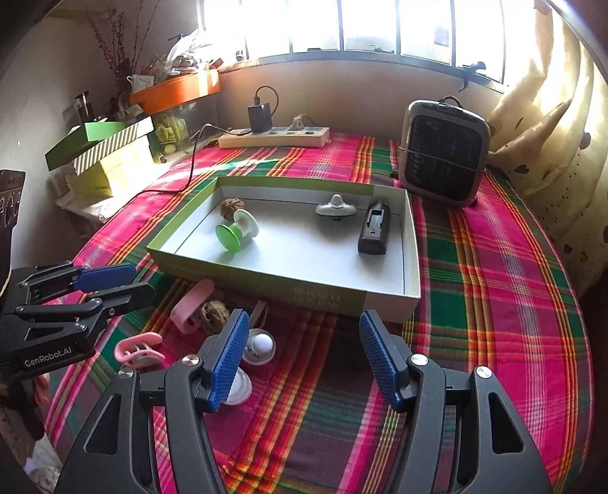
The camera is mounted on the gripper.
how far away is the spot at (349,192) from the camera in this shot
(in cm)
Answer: It's 25.5 cm away.
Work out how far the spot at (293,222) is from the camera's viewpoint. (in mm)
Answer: 257 mm.
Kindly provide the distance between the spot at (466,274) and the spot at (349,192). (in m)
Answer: Around 0.155 m, point to point.
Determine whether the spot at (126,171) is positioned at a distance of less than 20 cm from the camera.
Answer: no
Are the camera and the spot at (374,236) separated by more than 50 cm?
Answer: no
